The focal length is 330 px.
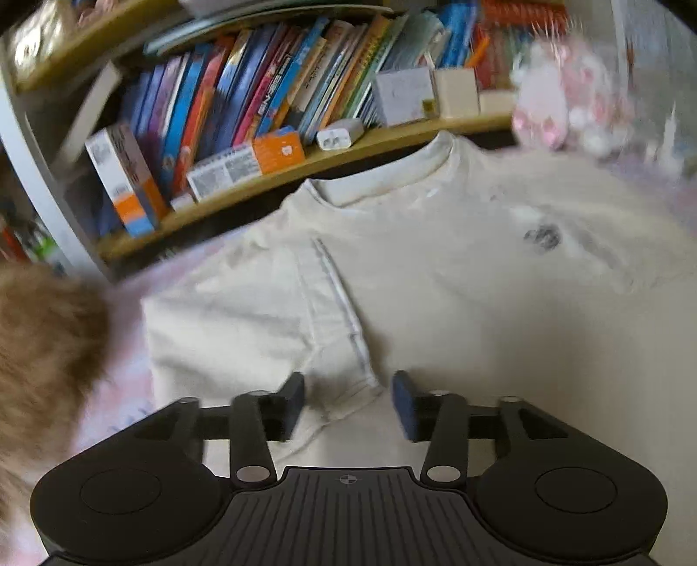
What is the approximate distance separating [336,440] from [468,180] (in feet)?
0.902

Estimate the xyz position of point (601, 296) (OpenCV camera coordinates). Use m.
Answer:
(0.168, -0.003, 0.169)

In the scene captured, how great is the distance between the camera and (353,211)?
0.304 meters

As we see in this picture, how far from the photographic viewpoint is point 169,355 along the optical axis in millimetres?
218

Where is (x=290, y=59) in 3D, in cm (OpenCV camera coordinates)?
(-7.5, -30.8, 32.7)

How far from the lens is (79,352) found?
225mm

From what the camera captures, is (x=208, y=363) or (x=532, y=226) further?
(x=532, y=226)

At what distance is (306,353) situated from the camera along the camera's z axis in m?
0.193

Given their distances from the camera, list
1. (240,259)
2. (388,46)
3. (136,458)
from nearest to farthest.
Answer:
(136,458), (240,259), (388,46)

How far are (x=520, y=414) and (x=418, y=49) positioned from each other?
0.476 m

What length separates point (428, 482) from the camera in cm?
5.9

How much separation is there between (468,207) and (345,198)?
0.127 metres

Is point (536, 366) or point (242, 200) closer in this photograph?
point (536, 366)

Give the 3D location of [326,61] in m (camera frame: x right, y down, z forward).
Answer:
(-0.032, -0.320, 0.348)

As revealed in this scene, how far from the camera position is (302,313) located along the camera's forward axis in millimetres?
221

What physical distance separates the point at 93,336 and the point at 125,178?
187 mm

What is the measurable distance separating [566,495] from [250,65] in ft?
1.549

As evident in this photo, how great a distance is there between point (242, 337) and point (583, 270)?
246 millimetres

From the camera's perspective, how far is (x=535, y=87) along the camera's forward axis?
0.302 metres

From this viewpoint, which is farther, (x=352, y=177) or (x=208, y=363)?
(x=352, y=177)

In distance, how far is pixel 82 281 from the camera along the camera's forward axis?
1.111 feet

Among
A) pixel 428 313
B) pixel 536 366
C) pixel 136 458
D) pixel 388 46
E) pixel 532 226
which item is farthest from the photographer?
pixel 388 46

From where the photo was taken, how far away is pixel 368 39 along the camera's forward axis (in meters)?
0.338
